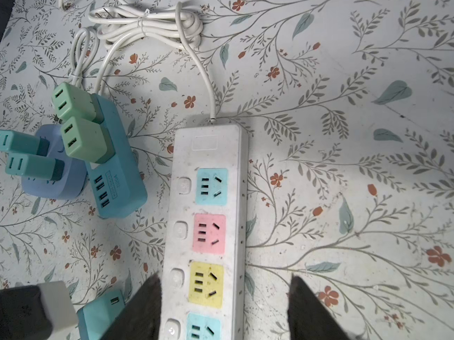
> Should a person facing the camera turn left to look at the teal plug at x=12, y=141?
no
> If the screen darkens row by row starting at the bottom, which of the teal plug or the white power strip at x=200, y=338 goes dark first?
the white power strip
> Would a person facing the camera need to reach to their right to get the teal plug?
yes
